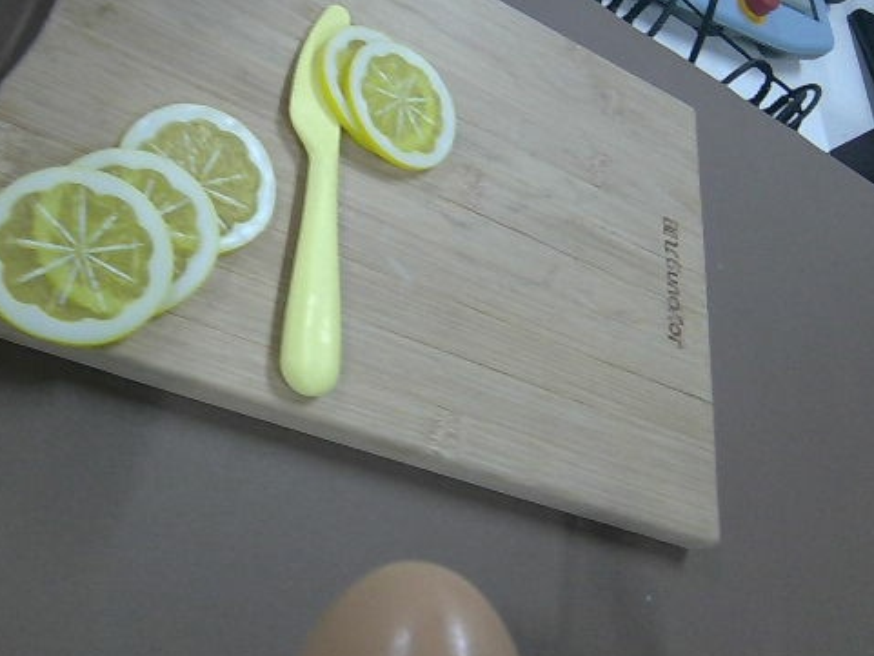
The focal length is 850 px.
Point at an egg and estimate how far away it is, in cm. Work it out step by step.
Pixel: (411, 629)
Edge pixels: (315, 627), (506, 627)
Apparent size = 506 - 315 = 191 px
Physical size: about 3.7 cm
Distance = focal length * physical size / apparent size = 850 * 3.7 / 191 = 16.5 cm
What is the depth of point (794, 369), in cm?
45.2
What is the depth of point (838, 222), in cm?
53.0
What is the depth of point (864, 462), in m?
0.45
